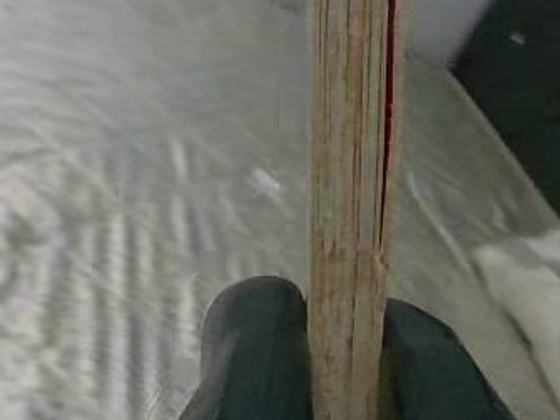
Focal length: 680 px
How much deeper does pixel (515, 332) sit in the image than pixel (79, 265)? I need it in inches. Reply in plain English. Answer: The depth of pixel (515, 332) exceeds that of pixel (79, 265) by 9.8 in.
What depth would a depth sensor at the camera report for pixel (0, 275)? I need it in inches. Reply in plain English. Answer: Pixel (0, 275) has a depth from the camera of 21.0 in.
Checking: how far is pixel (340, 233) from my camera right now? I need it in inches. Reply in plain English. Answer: The z-distance from the camera to pixel (340, 233) is 3.0 in.
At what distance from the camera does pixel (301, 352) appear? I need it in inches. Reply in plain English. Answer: Pixel (301, 352) is at a depth of 3.0 in.
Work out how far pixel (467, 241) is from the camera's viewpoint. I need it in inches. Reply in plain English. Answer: The estimated depth of pixel (467, 241) from the camera is 37.5 in.
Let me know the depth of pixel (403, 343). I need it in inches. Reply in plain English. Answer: The camera sees pixel (403, 343) at a depth of 3.0 in.
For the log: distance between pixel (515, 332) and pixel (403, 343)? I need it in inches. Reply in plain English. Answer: As the crow flies, pixel (515, 332) to pixel (403, 343) is 32.0 in.
